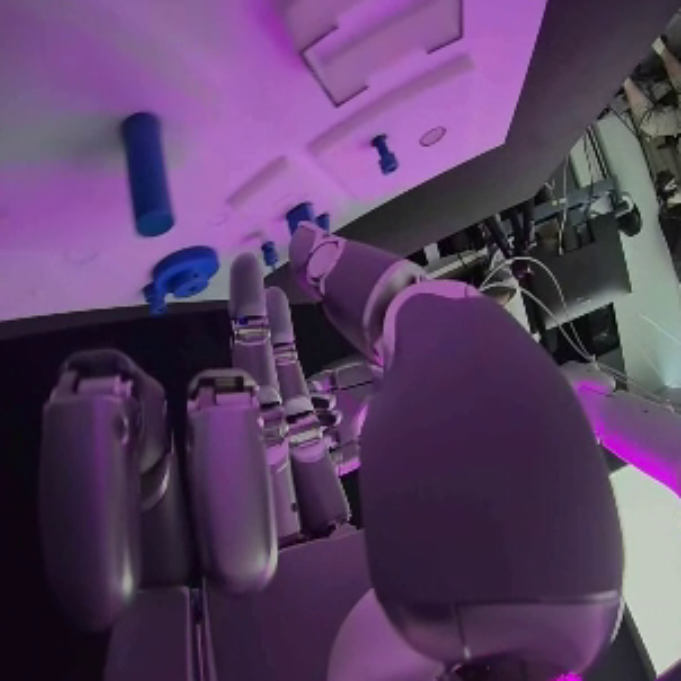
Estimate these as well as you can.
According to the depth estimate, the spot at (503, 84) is 17.8 cm from the camera.
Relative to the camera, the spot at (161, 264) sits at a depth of 23.1 cm.
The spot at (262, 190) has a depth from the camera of 20.6 cm.
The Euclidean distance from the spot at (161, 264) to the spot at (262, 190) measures 10.5 cm.
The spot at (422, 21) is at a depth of 9.7 cm.
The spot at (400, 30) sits 10.1 cm from the camera.
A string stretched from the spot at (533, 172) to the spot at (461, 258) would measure 126.2 cm.
